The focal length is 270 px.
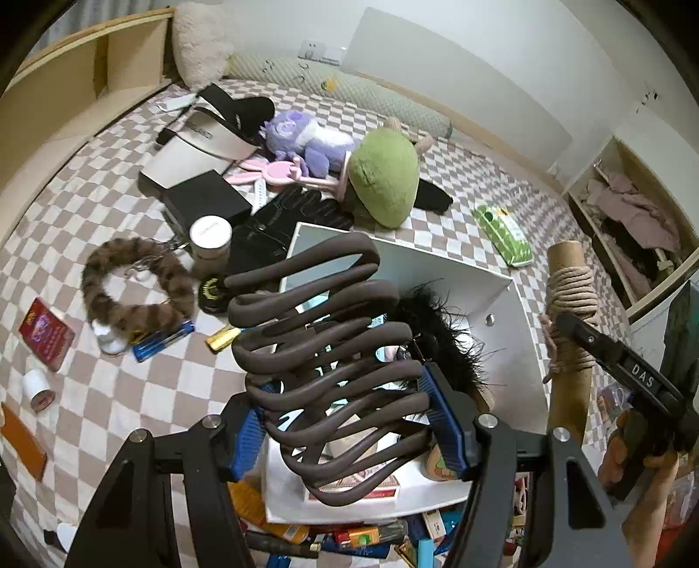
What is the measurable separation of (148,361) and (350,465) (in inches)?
11.07

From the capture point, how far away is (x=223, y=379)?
0.898ft

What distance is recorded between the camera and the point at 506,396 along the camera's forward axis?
0.311 m

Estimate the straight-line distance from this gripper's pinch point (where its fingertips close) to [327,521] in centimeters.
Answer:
11.7

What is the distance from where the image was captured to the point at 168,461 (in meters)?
0.056

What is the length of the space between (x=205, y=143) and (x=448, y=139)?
914 millimetres

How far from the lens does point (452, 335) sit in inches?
13.32

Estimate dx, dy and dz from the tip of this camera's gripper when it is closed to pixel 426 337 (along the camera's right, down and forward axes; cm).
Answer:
(9.6, 1.1, 18.2)

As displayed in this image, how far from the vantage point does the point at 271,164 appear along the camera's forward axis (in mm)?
457

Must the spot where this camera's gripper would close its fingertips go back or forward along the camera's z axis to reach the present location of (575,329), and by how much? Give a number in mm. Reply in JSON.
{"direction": "forward", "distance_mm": 27}

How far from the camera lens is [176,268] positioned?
290 millimetres

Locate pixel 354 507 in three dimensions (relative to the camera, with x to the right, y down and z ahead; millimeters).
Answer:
(6, 177, 179)

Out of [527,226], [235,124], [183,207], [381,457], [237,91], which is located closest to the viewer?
[381,457]

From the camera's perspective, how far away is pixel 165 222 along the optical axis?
0.336 metres

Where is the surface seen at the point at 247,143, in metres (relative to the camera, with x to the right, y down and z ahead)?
(-0.185, -0.290, 0.412)

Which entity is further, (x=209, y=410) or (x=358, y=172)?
(x=358, y=172)

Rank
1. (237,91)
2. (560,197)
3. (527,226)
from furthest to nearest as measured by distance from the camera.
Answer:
(560,197) > (527,226) > (237,91)

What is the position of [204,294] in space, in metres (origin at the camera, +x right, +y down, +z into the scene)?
(-0.179, -0.007, 0.304)

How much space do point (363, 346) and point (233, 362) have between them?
244 millimetres

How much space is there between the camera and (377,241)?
0.289 metres

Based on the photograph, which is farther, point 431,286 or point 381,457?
point 431,286

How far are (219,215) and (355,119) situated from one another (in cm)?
63.4

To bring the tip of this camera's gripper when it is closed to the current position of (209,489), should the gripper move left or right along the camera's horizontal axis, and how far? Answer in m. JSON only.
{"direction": "left", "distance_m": 0.032}

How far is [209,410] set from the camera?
0.815 feet

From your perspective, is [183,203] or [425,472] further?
[183,203]

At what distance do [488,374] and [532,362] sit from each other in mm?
88

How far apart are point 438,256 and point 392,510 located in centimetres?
27.4
